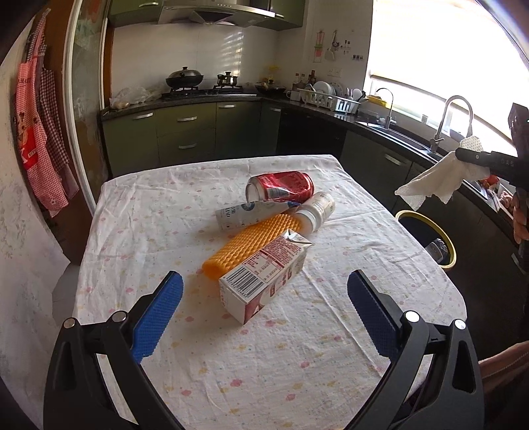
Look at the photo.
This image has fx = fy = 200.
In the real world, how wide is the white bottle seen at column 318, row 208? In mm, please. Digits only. 41
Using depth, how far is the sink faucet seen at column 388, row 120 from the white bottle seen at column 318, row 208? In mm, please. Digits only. 1230
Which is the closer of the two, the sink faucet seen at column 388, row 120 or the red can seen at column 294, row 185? red can
